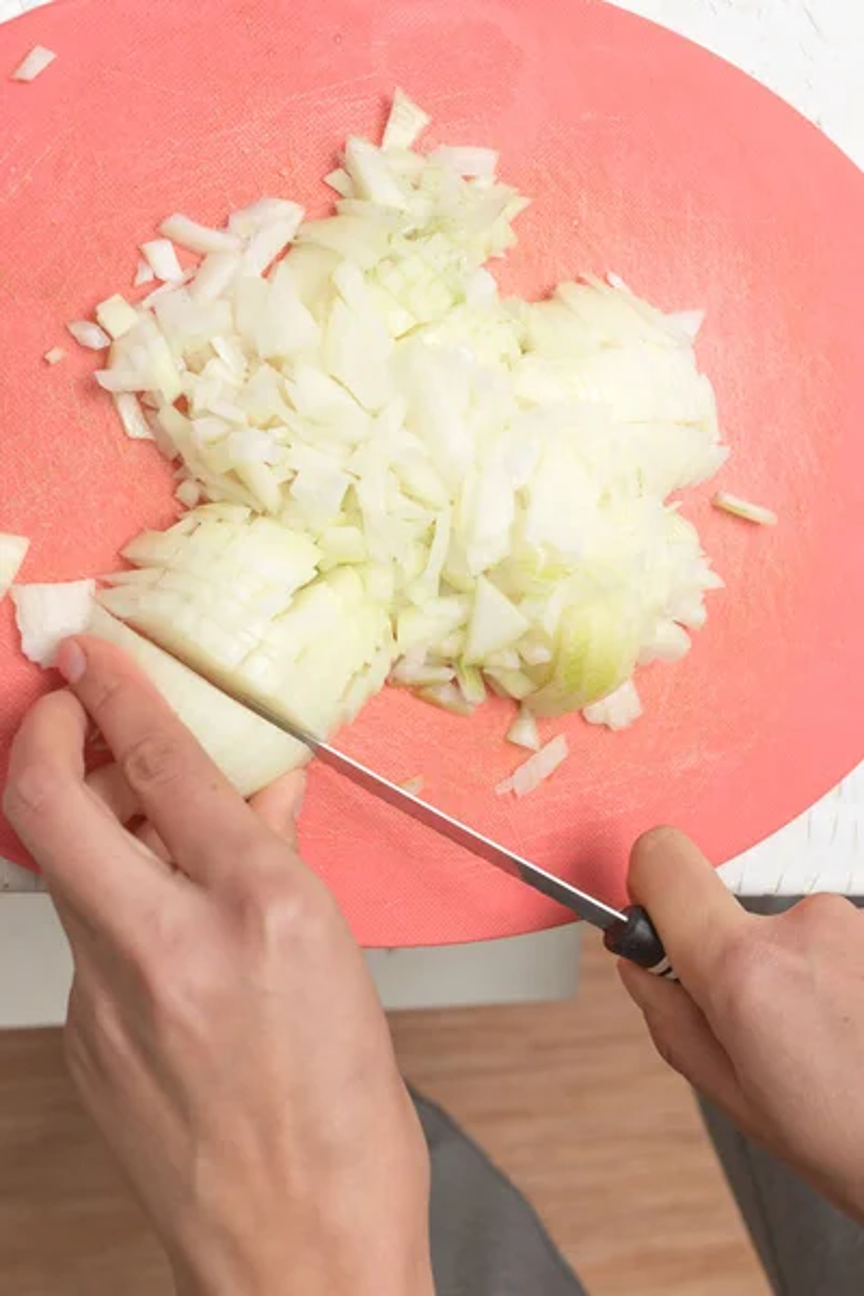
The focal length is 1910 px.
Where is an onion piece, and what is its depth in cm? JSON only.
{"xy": [210, 713], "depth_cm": 54.1}
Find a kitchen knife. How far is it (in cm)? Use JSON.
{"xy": [484, 847], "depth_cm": 56.2}
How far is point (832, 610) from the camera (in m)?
0.621
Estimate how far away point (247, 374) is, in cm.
55.4
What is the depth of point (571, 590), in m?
0.568
